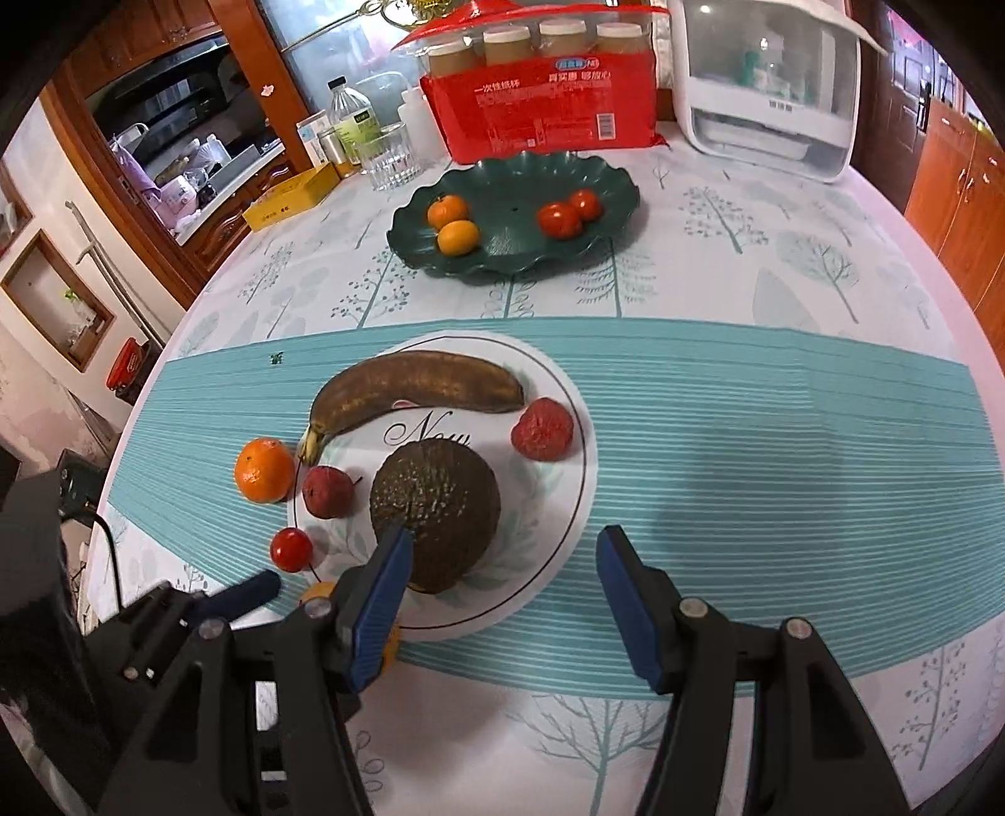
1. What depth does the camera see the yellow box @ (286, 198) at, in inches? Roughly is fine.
Around 19 in.
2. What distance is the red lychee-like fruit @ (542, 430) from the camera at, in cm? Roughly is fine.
Around 19 cm.
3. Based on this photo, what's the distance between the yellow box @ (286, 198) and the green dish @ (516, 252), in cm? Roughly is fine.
Around 50 cm.
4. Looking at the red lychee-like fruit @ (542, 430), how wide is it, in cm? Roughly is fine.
Around 3 cm.
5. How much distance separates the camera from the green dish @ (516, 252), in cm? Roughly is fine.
Around 30 cm.
